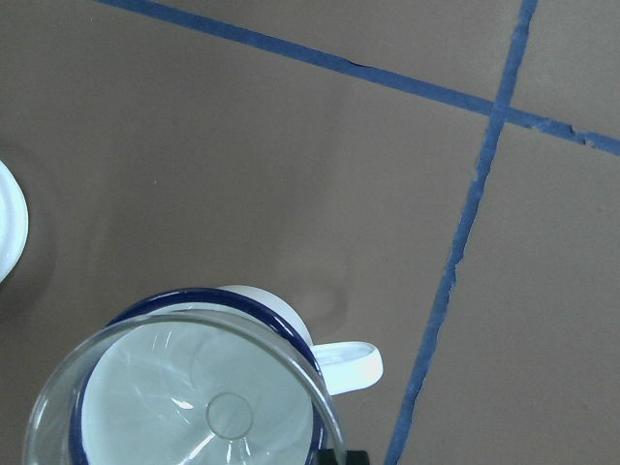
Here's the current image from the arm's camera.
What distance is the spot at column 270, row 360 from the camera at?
Approximately 19.4 cm

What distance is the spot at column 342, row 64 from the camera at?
Approximately 29.1 cm

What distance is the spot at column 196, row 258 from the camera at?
Approximately 29.1 cm

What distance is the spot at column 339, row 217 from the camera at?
Approximately 28.9 cm

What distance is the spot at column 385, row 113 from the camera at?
Approximately 29.0 cm

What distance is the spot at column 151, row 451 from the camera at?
Approximately 19.8 cm

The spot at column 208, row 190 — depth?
Approximately 29.1 cm

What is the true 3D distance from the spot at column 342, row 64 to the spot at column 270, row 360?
Approximately 19.5 cm

